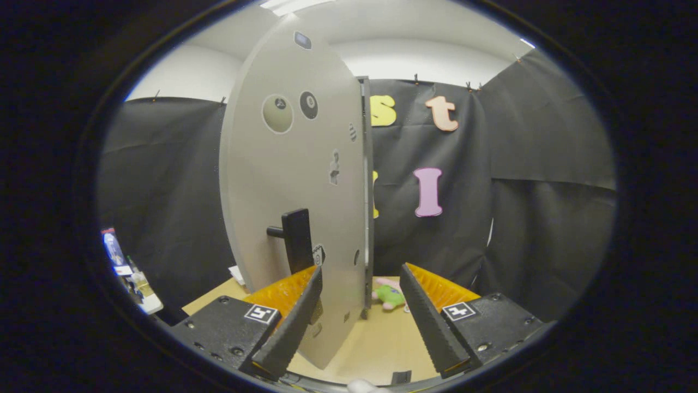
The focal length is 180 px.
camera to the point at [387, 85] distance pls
906 millimetres

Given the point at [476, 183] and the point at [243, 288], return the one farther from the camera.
the point at [476, 183]

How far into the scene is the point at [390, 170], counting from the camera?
965 millimetres

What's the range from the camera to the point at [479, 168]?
848 millimetres

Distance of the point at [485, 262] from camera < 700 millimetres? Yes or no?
no

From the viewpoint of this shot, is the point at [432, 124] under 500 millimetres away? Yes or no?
no

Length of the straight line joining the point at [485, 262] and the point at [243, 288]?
1474 millimetres

